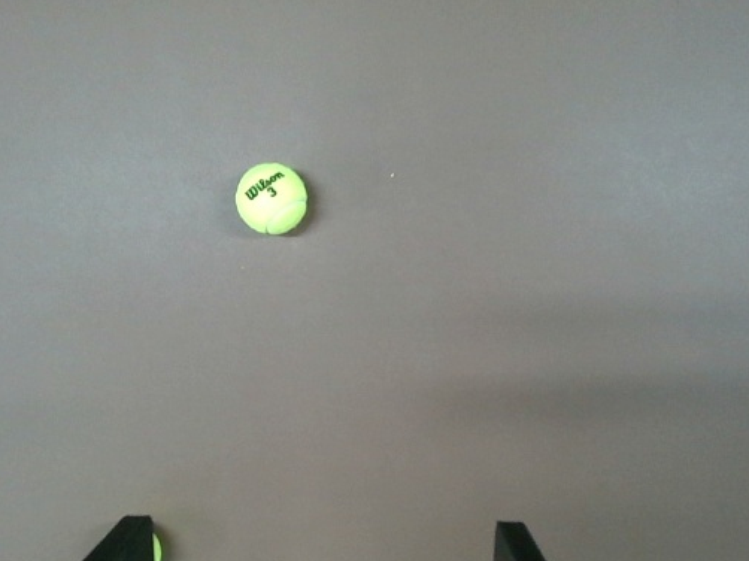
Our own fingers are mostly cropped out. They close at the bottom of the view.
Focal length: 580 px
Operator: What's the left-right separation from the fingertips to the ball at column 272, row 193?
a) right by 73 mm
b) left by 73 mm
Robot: b
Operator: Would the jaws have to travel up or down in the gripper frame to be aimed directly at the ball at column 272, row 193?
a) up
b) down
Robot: a
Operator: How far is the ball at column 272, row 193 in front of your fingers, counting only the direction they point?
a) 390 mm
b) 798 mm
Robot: a
